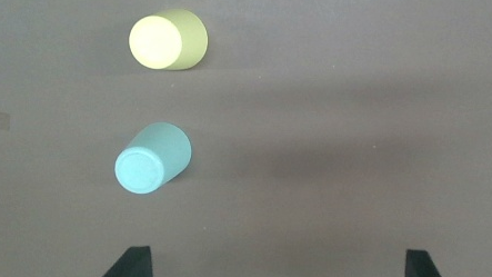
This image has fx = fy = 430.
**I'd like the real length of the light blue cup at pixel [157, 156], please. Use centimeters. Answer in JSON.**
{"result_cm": 10.0}

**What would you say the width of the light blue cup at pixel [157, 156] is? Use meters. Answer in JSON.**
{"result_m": 0.068}

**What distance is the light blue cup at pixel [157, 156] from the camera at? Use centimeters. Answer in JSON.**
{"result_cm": 48.3}

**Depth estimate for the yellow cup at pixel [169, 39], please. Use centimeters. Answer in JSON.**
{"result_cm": 45.7}

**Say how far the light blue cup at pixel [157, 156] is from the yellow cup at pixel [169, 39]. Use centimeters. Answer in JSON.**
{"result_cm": 13.2}

